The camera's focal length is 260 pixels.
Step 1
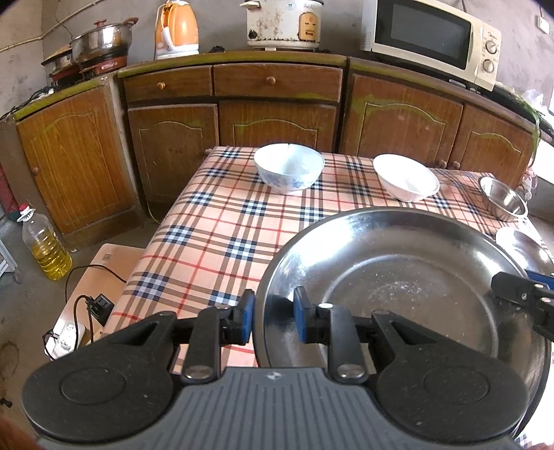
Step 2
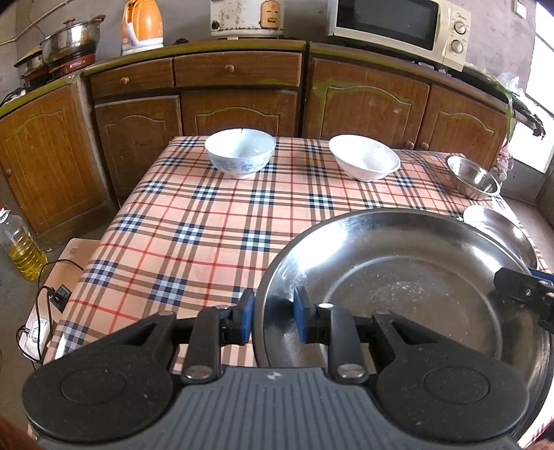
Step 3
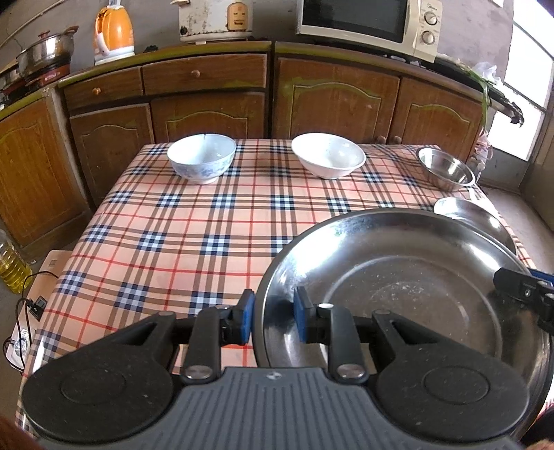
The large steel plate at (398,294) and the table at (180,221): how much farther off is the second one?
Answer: 22.9 centimeters
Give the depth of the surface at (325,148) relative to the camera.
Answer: 55.4 centimeters
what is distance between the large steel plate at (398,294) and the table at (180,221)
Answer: 34.4 centimeters
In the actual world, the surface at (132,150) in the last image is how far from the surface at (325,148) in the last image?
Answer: 67.1 centimeters
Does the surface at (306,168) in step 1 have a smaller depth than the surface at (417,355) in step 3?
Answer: No
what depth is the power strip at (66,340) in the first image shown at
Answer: 34.3 centimeters
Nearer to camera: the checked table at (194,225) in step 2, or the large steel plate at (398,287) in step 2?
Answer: The large steel plate
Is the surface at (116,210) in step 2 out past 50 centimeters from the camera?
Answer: Yes
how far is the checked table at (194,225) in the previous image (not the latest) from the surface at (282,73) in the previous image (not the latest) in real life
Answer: 52.2 centimeters
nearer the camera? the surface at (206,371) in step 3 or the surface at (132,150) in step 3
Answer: The surface at (206,371) in step 3
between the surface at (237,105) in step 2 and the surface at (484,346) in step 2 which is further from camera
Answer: The surface at (237,105) in step 2
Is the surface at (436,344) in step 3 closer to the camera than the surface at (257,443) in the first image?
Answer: No
